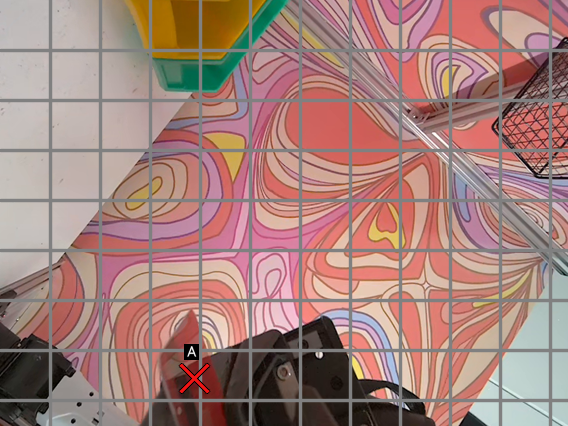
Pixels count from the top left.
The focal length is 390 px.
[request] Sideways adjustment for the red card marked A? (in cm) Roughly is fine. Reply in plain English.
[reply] Roughly 1 centimetre left.
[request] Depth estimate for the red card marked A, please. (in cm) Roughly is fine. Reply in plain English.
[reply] It's about 9 centimetres away.
